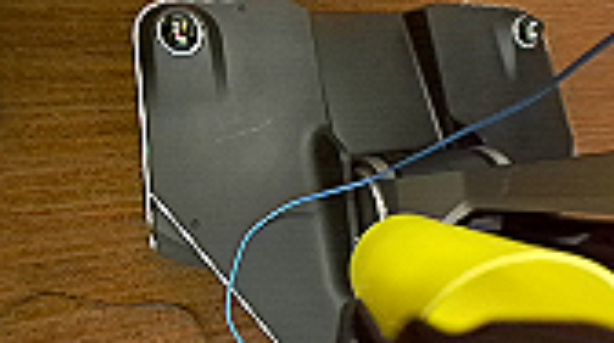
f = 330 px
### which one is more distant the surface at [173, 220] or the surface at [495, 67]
the surface at [495, 67]

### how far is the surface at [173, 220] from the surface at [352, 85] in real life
31.1 centimeters

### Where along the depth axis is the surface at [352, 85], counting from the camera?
49.6 centimeters

